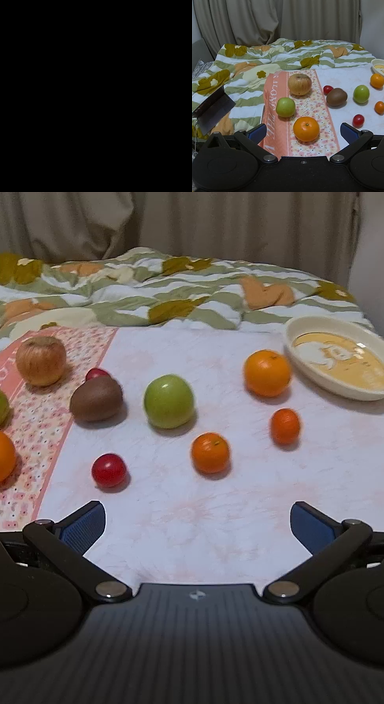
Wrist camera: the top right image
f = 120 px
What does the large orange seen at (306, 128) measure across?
about 0.057 m
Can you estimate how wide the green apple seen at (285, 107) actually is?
about 0.049 m
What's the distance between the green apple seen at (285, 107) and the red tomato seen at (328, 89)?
about 0.146 m
